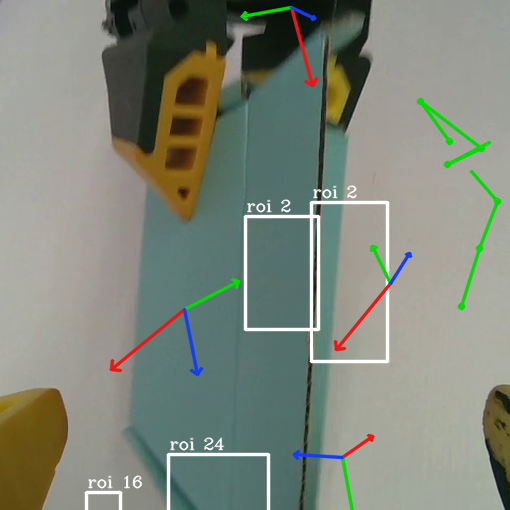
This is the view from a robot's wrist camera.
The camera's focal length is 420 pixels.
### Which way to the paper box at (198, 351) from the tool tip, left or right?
Left.

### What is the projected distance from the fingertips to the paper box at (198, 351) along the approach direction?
5.0 centimeters.

